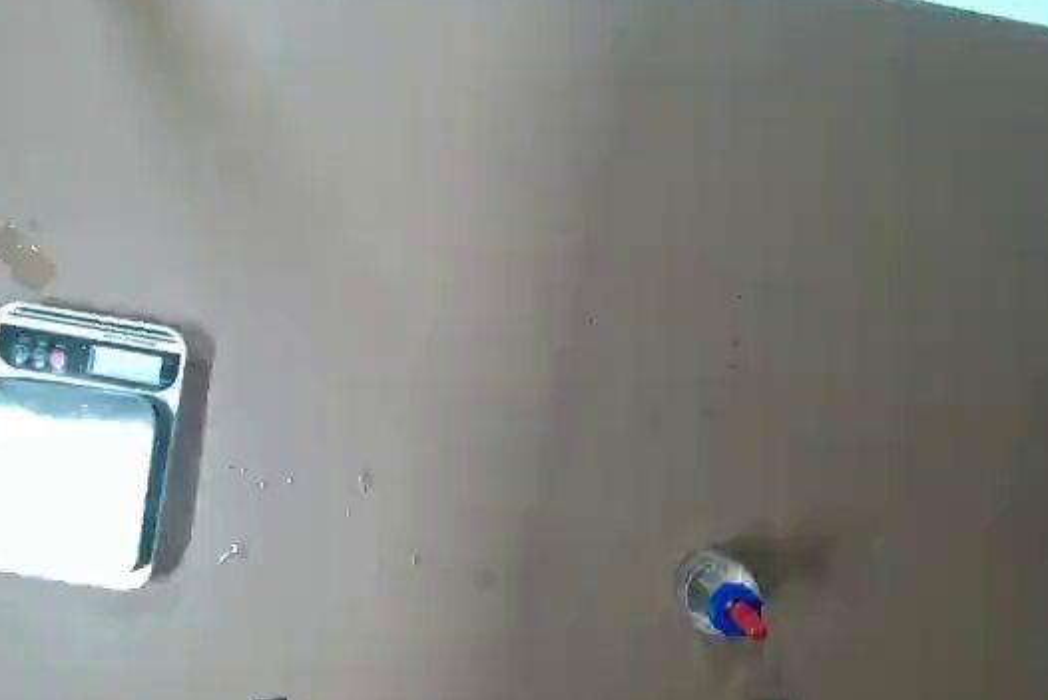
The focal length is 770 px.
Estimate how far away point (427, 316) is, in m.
0.61
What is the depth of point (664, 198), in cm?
61.8
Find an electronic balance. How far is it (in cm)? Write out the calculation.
Position in the image: (76, 415)
Opposite edges: (48, 579), (93, 314)
Span in pixels = √((93 − 48)² + (579 − 314)²) = 269 px
Actual span ≈ 20.5 cm
Depth = focal length × actual span ÷ span in pixels = 770 × 20.5 ÷ 269 = 58.7 cm
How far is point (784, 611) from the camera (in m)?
0.63
